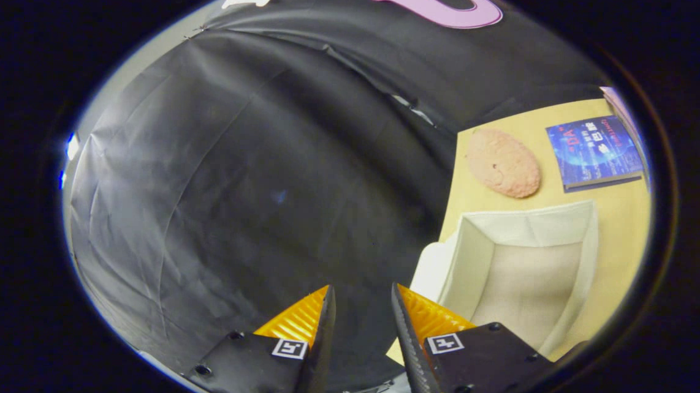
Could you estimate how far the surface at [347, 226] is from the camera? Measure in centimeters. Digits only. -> 54.8
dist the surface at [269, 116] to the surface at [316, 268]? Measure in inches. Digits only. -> 19.5
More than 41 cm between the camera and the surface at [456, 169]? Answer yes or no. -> yes
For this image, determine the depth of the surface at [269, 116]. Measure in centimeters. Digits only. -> 48.9
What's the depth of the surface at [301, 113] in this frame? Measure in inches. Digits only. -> 20.7
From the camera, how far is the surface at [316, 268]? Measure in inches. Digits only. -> 19.6
